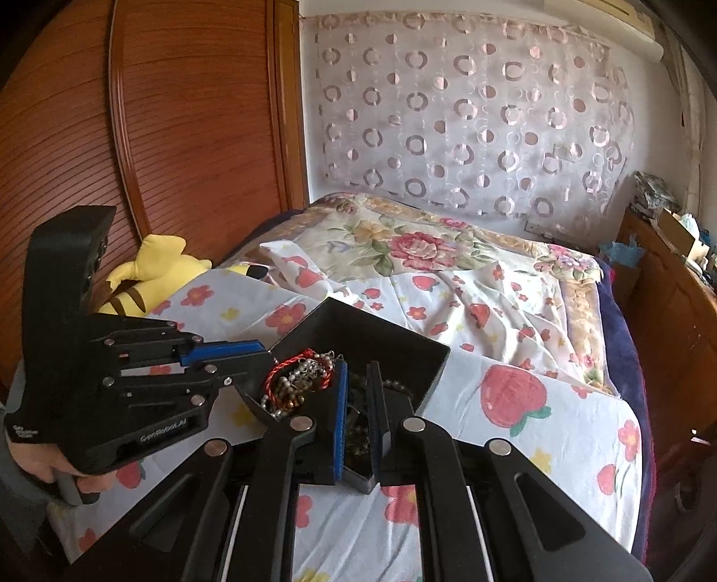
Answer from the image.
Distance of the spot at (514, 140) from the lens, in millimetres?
1373 mm.
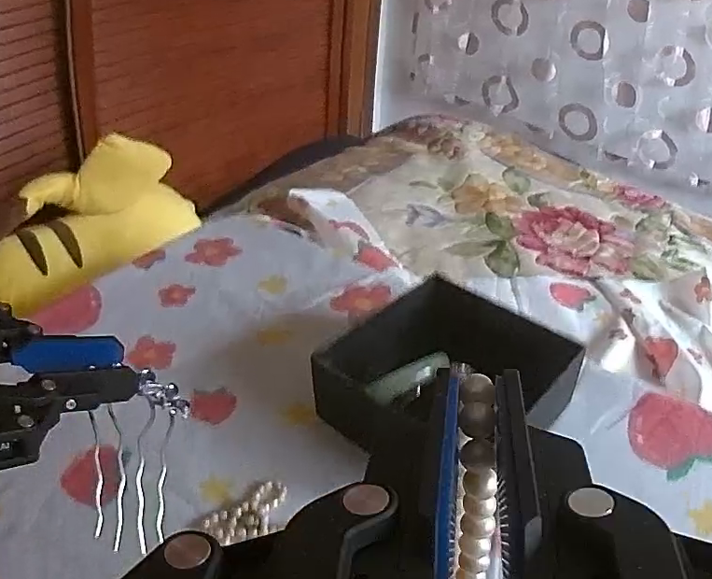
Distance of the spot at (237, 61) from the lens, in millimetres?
1129 mm.
